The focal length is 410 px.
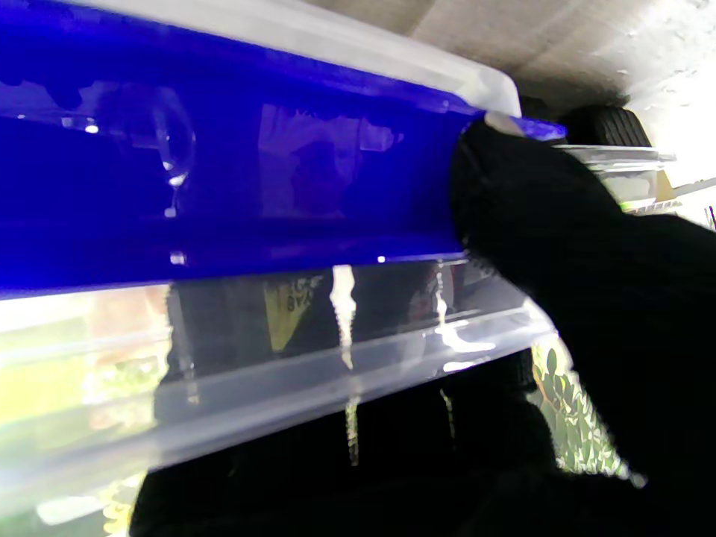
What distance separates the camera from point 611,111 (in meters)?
0.224

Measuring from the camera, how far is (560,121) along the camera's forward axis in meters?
0.226

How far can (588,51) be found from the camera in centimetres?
15.8

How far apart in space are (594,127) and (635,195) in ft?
0.143

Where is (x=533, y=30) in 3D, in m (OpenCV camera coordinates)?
(0.059, -0.080, 0.134)

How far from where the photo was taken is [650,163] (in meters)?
0.213

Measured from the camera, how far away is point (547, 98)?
19.7 cm

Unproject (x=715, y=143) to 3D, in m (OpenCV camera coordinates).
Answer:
(0.398, -0.139, 0.437)

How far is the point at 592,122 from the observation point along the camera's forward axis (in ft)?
0.713

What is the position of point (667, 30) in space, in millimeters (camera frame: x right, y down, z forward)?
(122, -94, 154)

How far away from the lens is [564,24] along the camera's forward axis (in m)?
0.135

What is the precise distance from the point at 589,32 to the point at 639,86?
0.305 feet

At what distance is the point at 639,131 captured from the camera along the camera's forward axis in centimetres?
22.9

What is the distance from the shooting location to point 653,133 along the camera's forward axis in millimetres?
318
